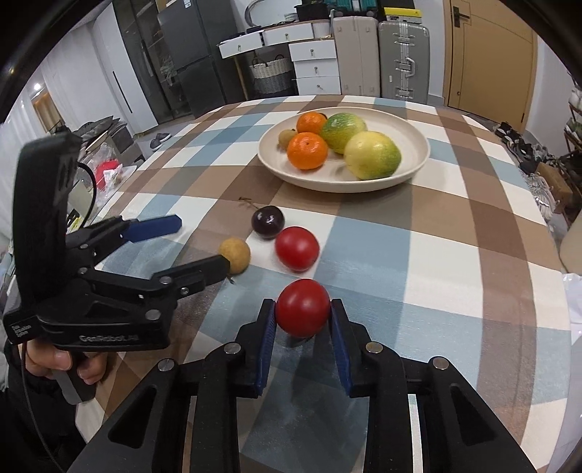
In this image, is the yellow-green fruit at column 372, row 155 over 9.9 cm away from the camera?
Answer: yes
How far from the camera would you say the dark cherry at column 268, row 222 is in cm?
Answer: 20.2 cm
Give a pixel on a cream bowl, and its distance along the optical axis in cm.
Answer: column 418, row 145, 25.4 cm
